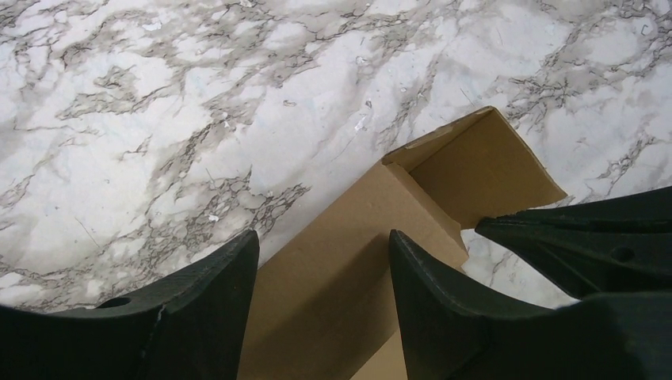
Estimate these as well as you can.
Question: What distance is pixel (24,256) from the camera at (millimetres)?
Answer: 278

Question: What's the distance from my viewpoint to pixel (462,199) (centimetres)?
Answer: 21.8

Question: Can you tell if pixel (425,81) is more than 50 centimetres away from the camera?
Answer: No

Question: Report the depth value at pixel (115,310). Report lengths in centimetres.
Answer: 6.4

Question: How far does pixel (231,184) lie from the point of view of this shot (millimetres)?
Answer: 314

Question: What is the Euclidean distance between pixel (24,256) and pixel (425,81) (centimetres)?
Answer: 39.4

